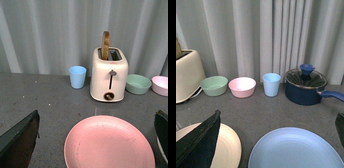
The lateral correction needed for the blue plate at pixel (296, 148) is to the right.
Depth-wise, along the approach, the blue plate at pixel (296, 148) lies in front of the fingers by 16.7cm.
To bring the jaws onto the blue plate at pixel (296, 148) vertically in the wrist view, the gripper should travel 27.0cm down.
